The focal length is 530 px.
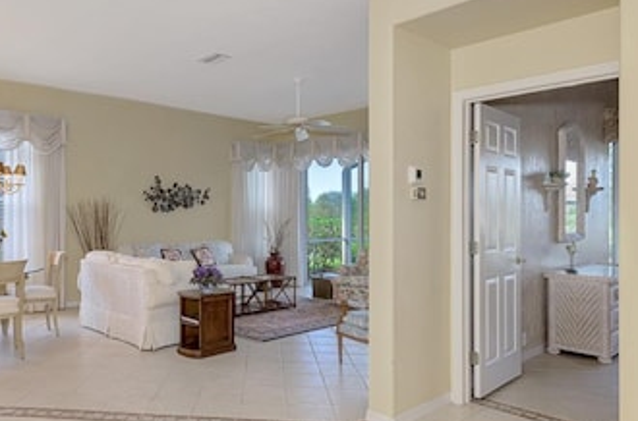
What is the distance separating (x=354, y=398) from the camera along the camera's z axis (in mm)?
3744

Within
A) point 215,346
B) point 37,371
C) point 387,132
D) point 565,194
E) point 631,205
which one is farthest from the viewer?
point 565,194

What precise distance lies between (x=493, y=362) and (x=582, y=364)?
1326 mm

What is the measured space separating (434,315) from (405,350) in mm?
386

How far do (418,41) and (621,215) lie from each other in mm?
1509

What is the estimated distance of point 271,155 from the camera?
9.04 m

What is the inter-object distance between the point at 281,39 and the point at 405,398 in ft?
11.0

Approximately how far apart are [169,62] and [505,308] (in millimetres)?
3936

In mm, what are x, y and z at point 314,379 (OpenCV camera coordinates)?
(-74, 1292, 4120)

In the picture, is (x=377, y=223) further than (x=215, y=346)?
No

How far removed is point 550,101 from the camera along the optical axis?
515cm

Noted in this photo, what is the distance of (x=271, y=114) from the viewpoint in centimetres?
870

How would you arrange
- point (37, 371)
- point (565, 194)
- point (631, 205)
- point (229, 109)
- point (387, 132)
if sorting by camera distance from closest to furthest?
point (631, 205), point (387, 132), point (37, 371), point (565, 194), point (229, 109)

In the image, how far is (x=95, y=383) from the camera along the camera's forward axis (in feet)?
12.1

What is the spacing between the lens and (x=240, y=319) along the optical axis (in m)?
6.20

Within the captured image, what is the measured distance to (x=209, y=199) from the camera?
27.6ft

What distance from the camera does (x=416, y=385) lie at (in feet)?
11.4

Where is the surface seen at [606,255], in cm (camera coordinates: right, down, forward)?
(289, 48, 637)

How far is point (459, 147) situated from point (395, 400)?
1.67 meters

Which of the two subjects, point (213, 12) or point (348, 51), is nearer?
point (213, 12)

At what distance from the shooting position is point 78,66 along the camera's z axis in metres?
5.39

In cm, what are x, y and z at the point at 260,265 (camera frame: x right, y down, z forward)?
(-107, 95, 903)

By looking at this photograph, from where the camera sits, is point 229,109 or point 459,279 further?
point 229,109
